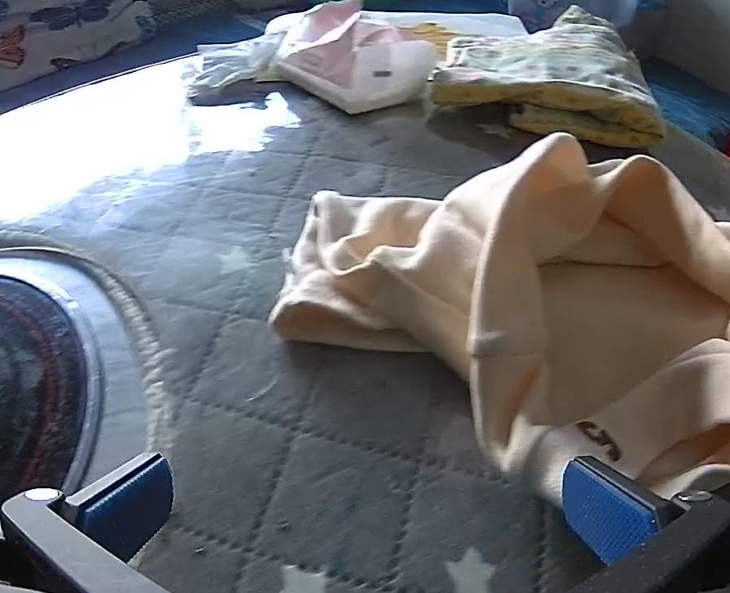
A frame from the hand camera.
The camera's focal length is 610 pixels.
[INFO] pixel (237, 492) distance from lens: 21.9 cm
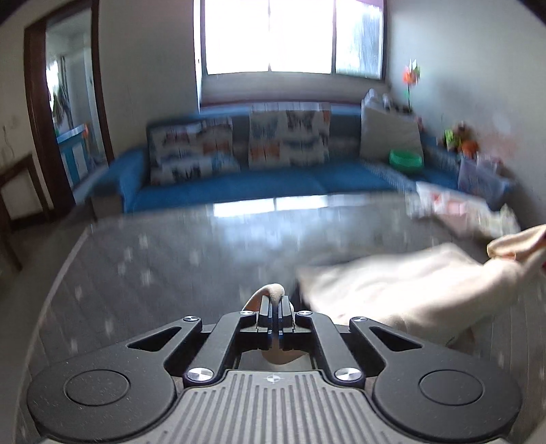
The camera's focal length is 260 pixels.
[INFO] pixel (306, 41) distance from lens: 206.8 cm
